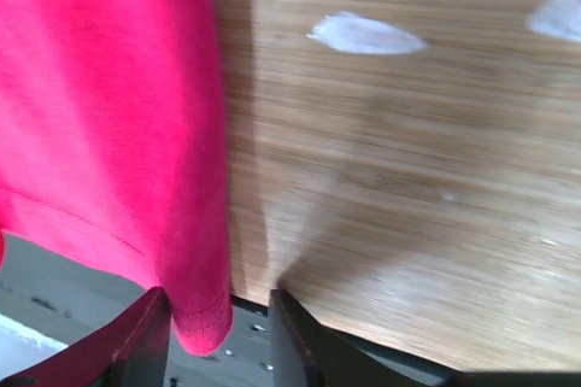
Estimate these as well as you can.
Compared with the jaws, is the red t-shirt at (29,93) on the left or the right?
Left
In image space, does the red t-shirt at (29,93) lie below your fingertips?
No
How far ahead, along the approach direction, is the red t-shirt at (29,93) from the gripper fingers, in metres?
0.022 metres
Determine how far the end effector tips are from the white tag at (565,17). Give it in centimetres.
11.0 centimetres
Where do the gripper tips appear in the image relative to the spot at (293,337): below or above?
Above
